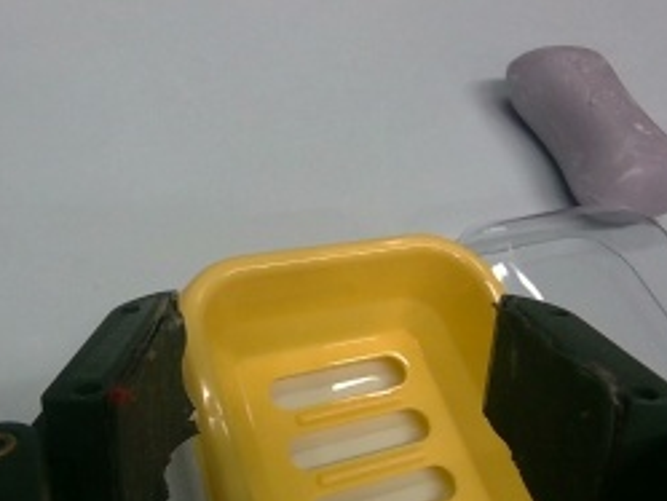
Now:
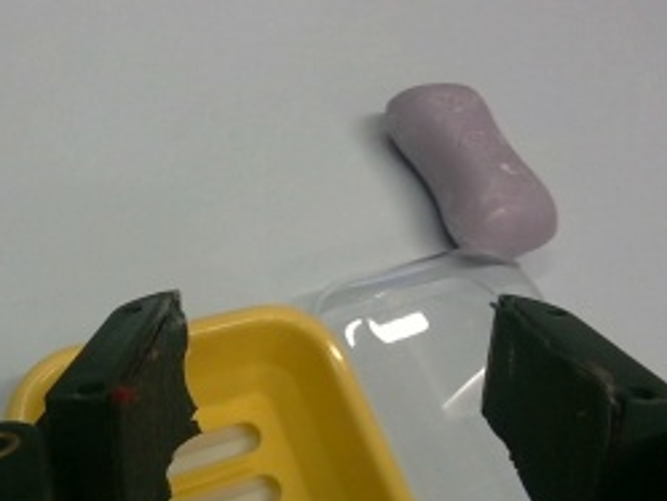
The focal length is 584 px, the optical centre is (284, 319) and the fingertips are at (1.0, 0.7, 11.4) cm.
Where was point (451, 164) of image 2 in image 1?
[581, 123]
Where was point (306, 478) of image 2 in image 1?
[455, 415]
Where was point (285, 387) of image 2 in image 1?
[430, 323]
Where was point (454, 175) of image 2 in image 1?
[584, 134]
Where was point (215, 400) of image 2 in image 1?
[352, 334]
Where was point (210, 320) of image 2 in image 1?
[350, 246]
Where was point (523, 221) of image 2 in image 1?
[659, 180]
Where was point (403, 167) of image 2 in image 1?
[521, 130]
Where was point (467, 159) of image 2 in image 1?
[599, 118]
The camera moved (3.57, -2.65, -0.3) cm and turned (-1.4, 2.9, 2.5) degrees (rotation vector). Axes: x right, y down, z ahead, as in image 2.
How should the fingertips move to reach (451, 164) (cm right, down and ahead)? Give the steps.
Match in image 1: (581, 123)
Lens distortion: small
With the camera's turn undone = (581, 123) rotated by (1.4, -2.9, -2.5) degrees = (538, 100)
Disparity in x = 538 - 451 = 87 px
Pixels from centre = 538 - 284 = 254 px
Depth = (focal length * move right - pixels from centre * move ahead) / disparity = (584 * 3.57 - 254 * (-0.3)) / 87 = (2084.88 - (-76.2)) / 87 = 2161.08 / 87 = 24.8 cm
Right of the camera = (x - centre x) * depth / focal length = (451 - 284) * 24.8 / 584 = 7.1 cm
Down from the camera = (y - centre y) * depth / focal length = (164 - 319) * 24.8 / 584 = -6.6 cm
From the fingertips = (right, down, depth) - fingertips = (7.1, -6.6, 24.8) - (1.0, 0.7, 11.4) = (6.1, -7.3, 13.4) cm
Would the fingertips close on that exact spot? no
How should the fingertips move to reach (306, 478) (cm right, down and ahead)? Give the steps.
Match in image 1: (455, 415)
Lens distortion: small
With the camera's turn undone = (455, 415) rotated by (1.4, -2.9, -2.5) degrees = (426, 392)
Disparity in x = 426 - 306 = 120 px
Pixels from centre = 426 - 284 = 142 px
Depth = (focal length * move right - pixels from centre * move ahead) / disparity = (584 * 3.57 - 142 * (-0.3)) / 120 = (2084.88 - (-42.6)) / 120 = 2127.48 / 120 = 17.7 cm
Right of the camera = (x - centre x) * depth / focal length = (306 - 284) * 17.7 / 584 = 0.7 cm
Down from the camera = (y - centre y) * depth / focal length = (478 - 319) * 17.7 / 584 = 4.8 cm
From the fingertips = (right, down, depth) - fingertips = (0.7, 4.8, 17.7) - (1.0, 0.7, 11.4) = (-0.3, 4.1, 6.3) cm
Would the fingertips close on that exact spot? no
